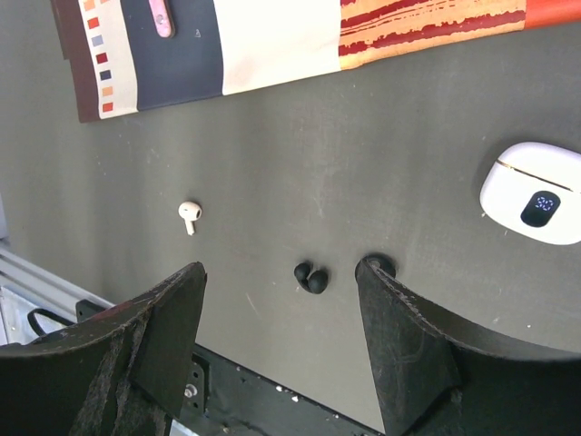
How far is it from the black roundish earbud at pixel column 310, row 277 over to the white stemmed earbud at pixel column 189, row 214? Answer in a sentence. Measured point to point, the black roundish earbud at pixel column 310, row 277 and the white stemmed earbud at pixel column 189, row 214 are 11.7cm apart.
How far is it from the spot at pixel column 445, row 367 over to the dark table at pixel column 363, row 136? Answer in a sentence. Measured point to point, the spot at pixel column 445, row 367 and the dark table at pixel column 363, row 136 are 17.8cm apart.
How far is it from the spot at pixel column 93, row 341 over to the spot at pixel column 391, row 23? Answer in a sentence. Measured point to point, the spot at pixel column 93, row 341 and the spot at pixel column 391, row 23 are 20.2cm apart.
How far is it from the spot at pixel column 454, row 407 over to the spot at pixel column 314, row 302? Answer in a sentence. Measured point to point, the spot at pixel column 454, row 407 and the spot at pixel column 314, row 302 are 21.5cm apart.
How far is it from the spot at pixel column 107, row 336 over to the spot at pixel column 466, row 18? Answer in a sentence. Measured point to point, the spot at pixel column 107, row 336 and the spot at pixel column 466, row 18 are 20.3cm apart.
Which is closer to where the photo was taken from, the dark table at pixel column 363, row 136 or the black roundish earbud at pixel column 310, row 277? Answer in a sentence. Comparing the dark table at pixel column 363, row 136 with the black roundish earbud at pixel column 310, row 277, the nearer to the camera is the dark table.
